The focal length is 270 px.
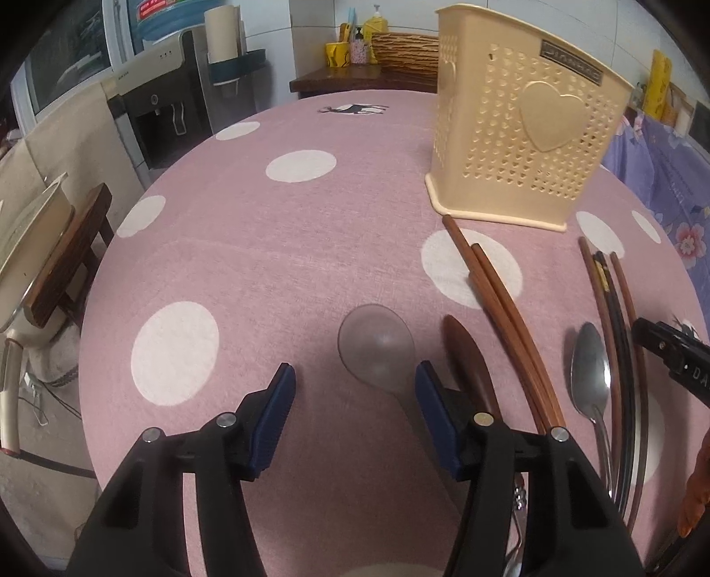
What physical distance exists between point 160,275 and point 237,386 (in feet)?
0.380

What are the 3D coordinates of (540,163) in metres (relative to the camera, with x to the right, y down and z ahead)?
(0.129, -0.094, 0.140)

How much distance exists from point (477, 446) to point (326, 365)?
83 mm

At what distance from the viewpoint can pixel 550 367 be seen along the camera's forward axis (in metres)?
0.121

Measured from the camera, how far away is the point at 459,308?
5.71 inches

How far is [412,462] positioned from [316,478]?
42 millimetres

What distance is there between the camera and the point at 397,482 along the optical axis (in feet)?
0.316

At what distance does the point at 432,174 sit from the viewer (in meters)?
0.209

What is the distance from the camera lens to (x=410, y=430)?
0.110 meters

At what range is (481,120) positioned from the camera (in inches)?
4.90

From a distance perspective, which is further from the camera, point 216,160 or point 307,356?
point 216,160

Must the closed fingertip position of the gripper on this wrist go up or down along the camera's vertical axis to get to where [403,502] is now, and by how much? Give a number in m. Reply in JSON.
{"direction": "down", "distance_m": 0.053}

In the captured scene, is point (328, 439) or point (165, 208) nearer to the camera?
point (328, 439)

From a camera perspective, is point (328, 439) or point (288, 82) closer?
point (328, 439)

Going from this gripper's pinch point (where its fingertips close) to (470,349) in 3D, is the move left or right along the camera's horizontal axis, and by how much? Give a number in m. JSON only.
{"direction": "right", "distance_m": 0.055}

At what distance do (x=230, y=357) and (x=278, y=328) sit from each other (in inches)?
1.22

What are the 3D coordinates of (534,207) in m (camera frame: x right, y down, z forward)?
(0.143, -0.071, 0.174)

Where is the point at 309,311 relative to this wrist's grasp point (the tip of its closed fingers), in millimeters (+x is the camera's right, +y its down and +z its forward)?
(-25, -27, 16)

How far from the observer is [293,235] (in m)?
0.182

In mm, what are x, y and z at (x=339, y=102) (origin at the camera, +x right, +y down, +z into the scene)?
(-28, -335, 379)

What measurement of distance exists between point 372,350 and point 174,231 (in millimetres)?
197

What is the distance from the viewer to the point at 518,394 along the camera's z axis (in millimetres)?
115

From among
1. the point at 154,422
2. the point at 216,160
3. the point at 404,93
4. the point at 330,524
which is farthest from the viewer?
the point at 404,93

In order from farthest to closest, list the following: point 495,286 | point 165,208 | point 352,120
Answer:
point 352,120, point 165,208, point 495,286

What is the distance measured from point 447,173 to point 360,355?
134 mm

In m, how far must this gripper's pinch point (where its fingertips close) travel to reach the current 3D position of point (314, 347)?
0.023

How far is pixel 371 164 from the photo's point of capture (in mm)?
239
